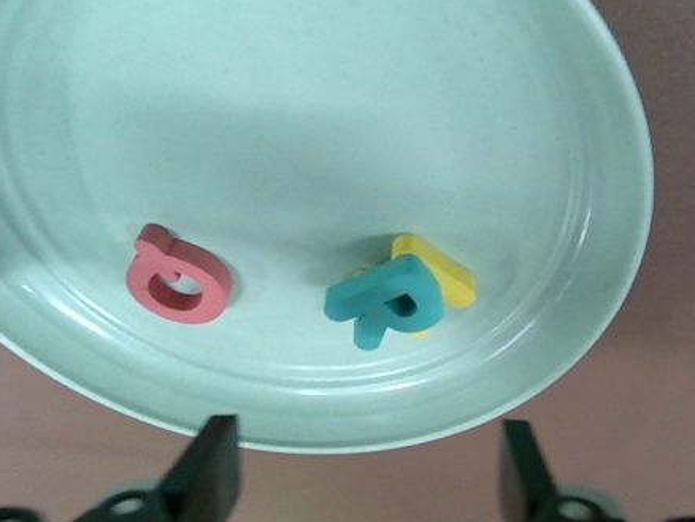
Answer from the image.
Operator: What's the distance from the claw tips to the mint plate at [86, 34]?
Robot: ~0.132 meters.
